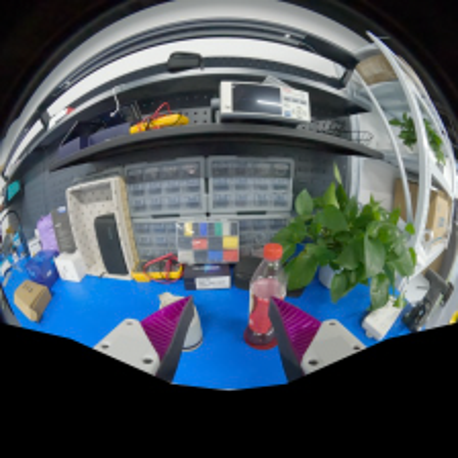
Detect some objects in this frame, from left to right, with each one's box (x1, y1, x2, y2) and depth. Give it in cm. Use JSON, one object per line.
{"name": "beige plastic crate", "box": [65, 176, 139, 280], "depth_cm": 50.9}
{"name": "black power bank", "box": [94, 215, 129, 276], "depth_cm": 48.0}
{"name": "clear plastic drawer cabinet", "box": [125, 157, 207, 217], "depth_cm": 54.4}
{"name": "yellow multimeter", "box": [131, 114, 188, 135], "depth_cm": 38.8}
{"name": "colorful component organizer box", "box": [176, 221, 239, 264], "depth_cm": 55.3}
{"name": "clear plastic drawer cabinet", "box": [207, 155, 294, 213], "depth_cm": 55.5}
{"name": "plastic bottle with red cap", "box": [243, 243, 286, 350], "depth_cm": 26.4}
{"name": "green potted plant", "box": [272, 166, 417, 309], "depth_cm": 25.3}

